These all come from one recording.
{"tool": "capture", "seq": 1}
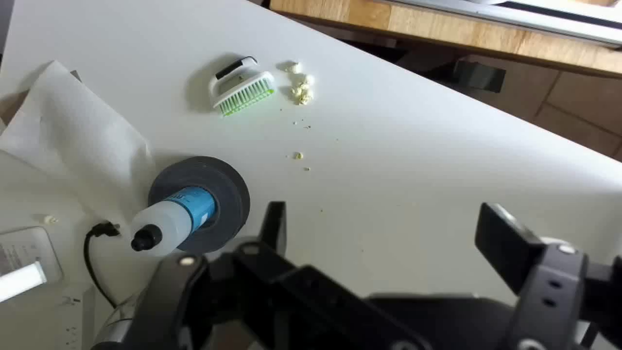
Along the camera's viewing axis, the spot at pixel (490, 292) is 23.9 inches out.
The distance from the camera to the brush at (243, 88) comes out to 21.5 inches.
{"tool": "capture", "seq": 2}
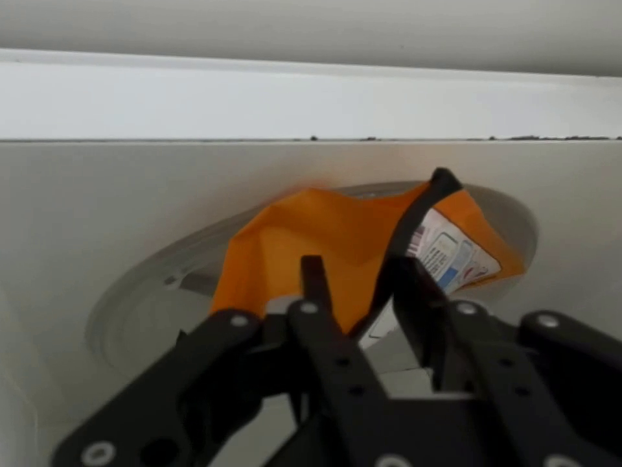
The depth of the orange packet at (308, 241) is 7.2 inches.
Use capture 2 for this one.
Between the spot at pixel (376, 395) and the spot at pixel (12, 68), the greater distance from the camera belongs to the spot at pixel (12, 68).
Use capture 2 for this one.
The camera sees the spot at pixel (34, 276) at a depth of 7.6 inches.
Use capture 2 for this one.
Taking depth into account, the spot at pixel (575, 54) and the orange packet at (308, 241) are 6.8 inches apart.
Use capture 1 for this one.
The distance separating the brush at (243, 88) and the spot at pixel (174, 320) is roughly 19.6 inches.
